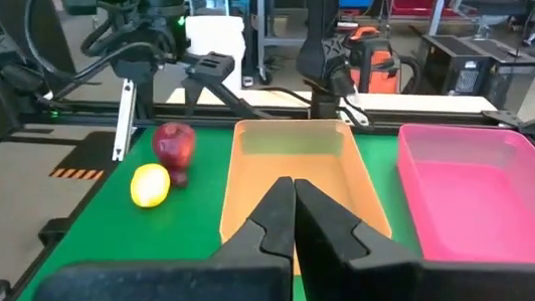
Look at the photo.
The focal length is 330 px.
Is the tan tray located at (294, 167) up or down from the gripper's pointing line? down
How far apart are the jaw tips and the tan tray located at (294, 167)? 43.7 centimetres
